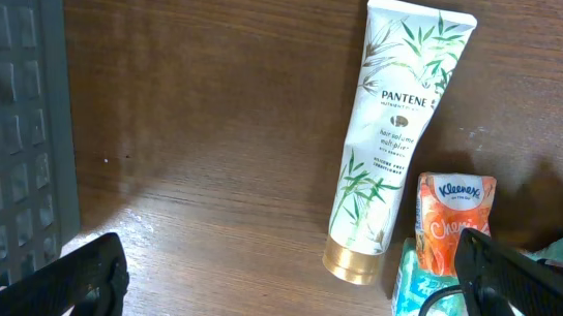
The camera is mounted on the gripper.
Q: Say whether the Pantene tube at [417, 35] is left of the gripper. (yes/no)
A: no
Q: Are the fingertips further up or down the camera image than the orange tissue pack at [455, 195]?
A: The fingertips are further down in the camera image.
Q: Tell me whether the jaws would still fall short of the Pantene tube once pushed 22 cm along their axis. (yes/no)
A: no
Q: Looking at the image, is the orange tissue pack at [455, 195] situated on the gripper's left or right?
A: right
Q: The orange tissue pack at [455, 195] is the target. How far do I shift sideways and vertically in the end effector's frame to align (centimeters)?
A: Go 12.2 cm right and 8.1 cm down.
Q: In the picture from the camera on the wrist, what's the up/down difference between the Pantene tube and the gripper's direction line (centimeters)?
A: 2.9 cm up in the wrist view.
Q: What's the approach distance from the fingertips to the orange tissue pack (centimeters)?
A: It's 13.2 cm.
